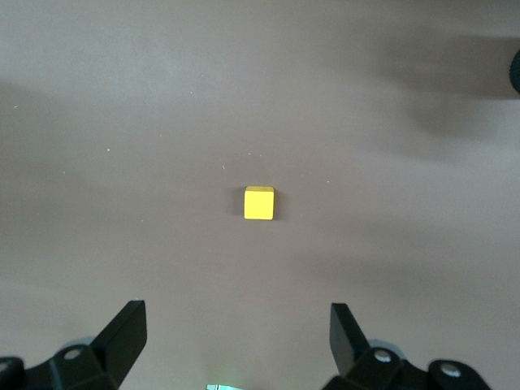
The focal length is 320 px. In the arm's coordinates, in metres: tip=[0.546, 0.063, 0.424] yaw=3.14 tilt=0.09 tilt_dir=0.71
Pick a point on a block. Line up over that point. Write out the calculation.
Block: at (258, 198)
Where the gripper would land: (269, 192)
Offset right in the picture ≈ -0.018 m
Offset up in the picture ≈ -0.012 m
Picture right, in the arm's axes = (cos(yaw), sin(yaw)) = (cos(3.14), sin(3.14)) = (-1.000, 0.002)
Picture up, in the arm's axes = (-sin(yaw), cos(yaw)) = (-0.002, -1.000)
Move = offset right × picture right + offset up × picture up = -0.018 × (-1.000, 0.002) + (-0.012) × (-0.002, -1.000) = (0.018, 0.012) m
Goal = tip + move = (0.546, 0.063) + (0.018, 0.012) = (0.564, 0.075) m
Distance to move = √(0.018² + 0.012²) = 0.022 m
Lined up already (within 0.02 m)? 0.022 ≥ 0.02, so no
